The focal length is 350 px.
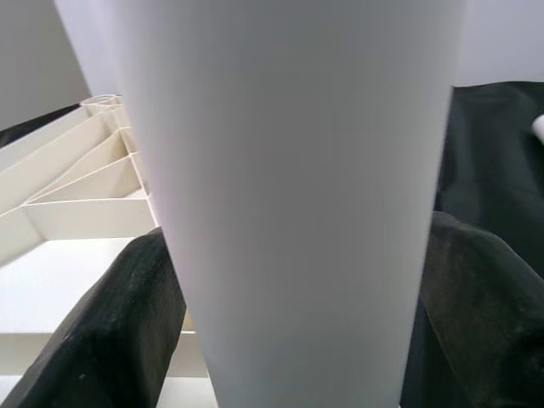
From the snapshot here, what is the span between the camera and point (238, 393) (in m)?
0.067

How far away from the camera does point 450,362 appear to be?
0.227 feet

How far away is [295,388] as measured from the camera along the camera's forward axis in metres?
0.062

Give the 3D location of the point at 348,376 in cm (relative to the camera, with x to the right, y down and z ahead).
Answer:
(1.4, 3.2, 6.2)

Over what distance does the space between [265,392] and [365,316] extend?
2.4cm

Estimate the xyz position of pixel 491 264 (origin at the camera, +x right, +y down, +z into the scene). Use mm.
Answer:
(41, 12, 63)

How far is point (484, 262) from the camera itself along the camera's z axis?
0.064 m

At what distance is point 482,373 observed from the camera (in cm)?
6.1

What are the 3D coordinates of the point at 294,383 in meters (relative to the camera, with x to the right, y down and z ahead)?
(0.004, 0.033, 0.062)

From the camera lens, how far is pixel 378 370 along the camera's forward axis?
0.064m

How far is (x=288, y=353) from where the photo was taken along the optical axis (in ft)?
0.190

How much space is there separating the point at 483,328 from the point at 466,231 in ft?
0.063

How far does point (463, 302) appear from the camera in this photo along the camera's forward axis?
6.7cm

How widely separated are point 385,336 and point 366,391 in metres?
0.015

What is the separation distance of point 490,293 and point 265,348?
42 mm

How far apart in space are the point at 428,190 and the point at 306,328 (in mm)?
30

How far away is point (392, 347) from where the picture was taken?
6.2 cm
